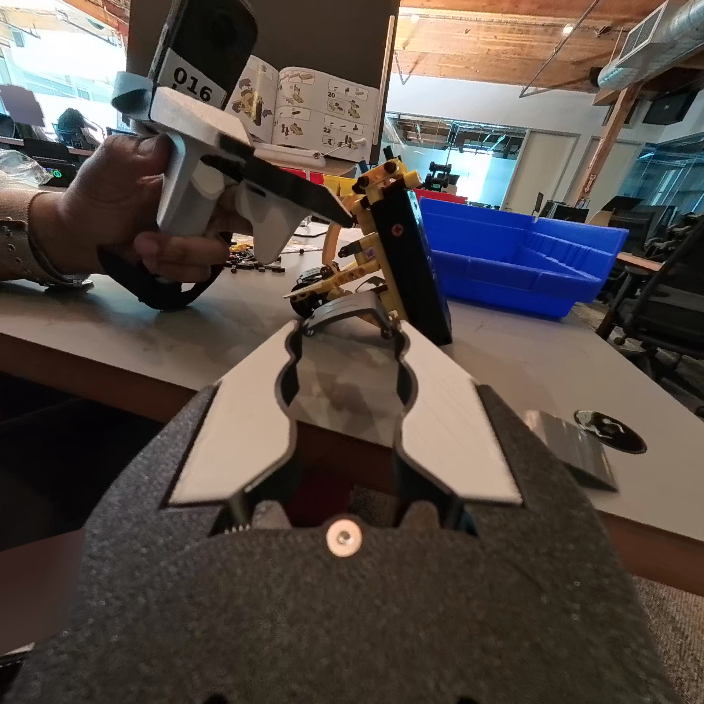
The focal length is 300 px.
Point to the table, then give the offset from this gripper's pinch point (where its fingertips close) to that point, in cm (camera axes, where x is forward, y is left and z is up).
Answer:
[152,323], offset (5.2, 13.8, 0.5)

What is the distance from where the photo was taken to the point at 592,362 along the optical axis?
0.837 feet

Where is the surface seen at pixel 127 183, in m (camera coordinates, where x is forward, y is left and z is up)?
(0.178, 0.136, 0.102)

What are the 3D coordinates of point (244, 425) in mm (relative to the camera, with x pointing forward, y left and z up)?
(79, 29, -20)

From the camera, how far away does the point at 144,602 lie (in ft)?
0.15

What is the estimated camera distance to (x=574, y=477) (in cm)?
13.4

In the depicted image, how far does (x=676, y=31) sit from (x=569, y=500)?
214.03 inches

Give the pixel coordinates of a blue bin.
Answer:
(514,259)

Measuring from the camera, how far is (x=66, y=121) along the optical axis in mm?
3121

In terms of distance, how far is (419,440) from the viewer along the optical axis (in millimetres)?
75

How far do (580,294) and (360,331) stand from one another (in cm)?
25.8

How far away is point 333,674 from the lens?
38mm

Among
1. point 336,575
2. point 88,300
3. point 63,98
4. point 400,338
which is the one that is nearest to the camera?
point 336,575

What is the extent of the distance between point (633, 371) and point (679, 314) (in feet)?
6.17

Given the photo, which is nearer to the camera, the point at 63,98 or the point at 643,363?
the point at 643,363

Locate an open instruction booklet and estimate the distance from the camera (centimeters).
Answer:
(304, 103), 51.6 centimeters

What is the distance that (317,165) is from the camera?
21.17 inches

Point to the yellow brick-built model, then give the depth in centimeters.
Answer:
(375,190), 17.8 centimeters

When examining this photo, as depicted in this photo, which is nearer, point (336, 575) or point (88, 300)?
point (336, 575)

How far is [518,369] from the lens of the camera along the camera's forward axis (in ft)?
0.74

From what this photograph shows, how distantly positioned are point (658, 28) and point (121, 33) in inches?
288.43

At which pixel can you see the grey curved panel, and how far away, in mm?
(343, 306), 142 mm
